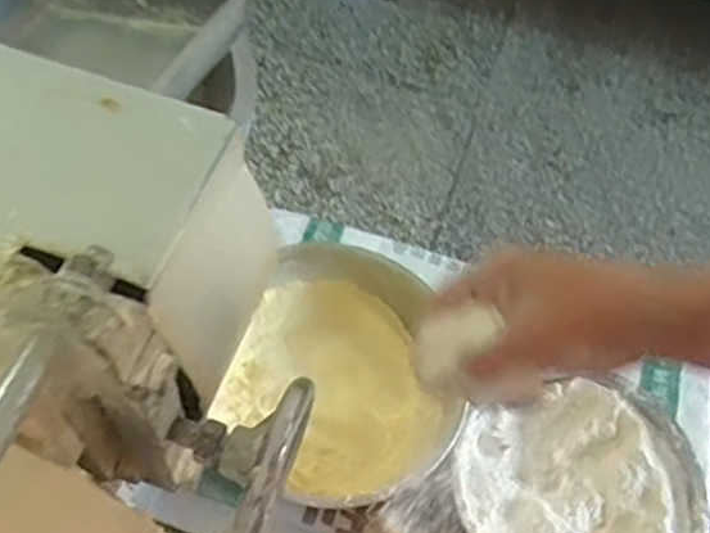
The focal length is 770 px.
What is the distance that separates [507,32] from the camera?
199.3 centimetres

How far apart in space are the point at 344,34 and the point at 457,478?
148.8 centimetres

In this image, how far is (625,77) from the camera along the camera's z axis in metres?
1.979

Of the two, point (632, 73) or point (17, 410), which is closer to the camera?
point (17, 410)

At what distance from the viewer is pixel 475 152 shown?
1.751 m

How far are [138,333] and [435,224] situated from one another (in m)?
1.357

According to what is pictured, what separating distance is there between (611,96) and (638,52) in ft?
0.686

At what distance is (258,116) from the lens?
177.2 centimetres

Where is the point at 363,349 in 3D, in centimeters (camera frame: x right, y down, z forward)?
(0.9, 8.4, 77.2)

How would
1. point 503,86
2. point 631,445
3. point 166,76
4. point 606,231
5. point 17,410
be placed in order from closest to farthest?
point 17,410 < point 631,445 < point 166,76 < point 606,231 < point 503,86

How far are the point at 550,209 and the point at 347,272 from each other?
1045 millimetres

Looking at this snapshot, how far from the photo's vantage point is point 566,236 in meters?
1.689

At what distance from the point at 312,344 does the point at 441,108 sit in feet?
3.859

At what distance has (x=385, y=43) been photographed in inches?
76.24

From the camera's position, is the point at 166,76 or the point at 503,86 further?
the point at 503,86

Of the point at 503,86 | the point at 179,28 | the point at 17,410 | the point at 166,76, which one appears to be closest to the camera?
the point at 17,410

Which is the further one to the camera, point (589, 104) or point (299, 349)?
point (589, 104)

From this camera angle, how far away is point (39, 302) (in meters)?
0.285

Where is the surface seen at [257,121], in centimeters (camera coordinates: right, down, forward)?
(-22.3, -33.1, 174.8)

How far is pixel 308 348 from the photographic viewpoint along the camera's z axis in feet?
2.536

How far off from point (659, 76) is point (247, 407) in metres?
1.678

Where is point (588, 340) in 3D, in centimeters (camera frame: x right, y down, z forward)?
(11.3, 3.6, 37.4)

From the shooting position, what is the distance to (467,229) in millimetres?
1659
